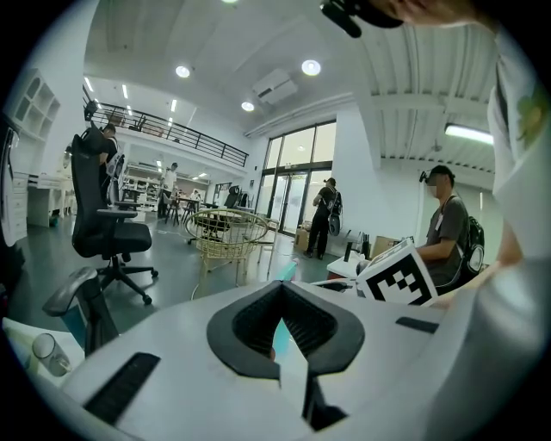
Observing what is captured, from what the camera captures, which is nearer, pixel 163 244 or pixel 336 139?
pixel 163 244

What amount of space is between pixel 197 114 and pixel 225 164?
2556 mm

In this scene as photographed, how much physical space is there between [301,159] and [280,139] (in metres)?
1.645

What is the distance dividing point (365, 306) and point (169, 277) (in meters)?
1.443

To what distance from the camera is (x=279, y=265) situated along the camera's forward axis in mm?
1904

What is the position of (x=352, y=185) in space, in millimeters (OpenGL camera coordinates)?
(1851, 811, -2851)

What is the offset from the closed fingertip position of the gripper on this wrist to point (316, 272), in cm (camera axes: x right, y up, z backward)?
(59.9, -76.6, -173.7)

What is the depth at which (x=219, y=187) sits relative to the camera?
22.493 ft

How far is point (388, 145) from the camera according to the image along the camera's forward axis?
1863mm

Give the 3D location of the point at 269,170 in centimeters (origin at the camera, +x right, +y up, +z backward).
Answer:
(-26.7, 198.7, -508.6)

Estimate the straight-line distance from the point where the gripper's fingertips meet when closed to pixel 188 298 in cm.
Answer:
109.8

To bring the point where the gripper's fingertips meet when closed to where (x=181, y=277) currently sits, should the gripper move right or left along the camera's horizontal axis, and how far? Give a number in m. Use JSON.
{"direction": "left", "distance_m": 0.904}

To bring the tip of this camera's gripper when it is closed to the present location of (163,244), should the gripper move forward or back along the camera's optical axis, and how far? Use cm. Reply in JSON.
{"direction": "forward", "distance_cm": 146.7}

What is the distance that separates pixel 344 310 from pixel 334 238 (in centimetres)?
305.2

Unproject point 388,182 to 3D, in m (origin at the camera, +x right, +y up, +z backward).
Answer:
(2.496, 0.818, -2.304)

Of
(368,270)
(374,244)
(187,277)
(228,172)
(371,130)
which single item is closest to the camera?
(368,270)

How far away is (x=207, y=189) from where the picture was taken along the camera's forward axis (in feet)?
22.289

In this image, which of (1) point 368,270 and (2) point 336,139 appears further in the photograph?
(2) point 336,139

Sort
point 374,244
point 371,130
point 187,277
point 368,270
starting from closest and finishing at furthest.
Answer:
point 368,270 < point 187,277 < point 371,130 < point 374,244

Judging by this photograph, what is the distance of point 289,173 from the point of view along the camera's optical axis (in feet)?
14.946

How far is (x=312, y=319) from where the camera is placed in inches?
2.79

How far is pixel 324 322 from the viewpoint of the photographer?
0.064m

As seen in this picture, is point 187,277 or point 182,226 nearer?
point 187,277

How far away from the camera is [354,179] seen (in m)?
2.827

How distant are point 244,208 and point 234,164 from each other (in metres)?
2.178

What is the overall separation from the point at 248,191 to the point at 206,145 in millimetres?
2622

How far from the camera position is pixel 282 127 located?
4446 mm
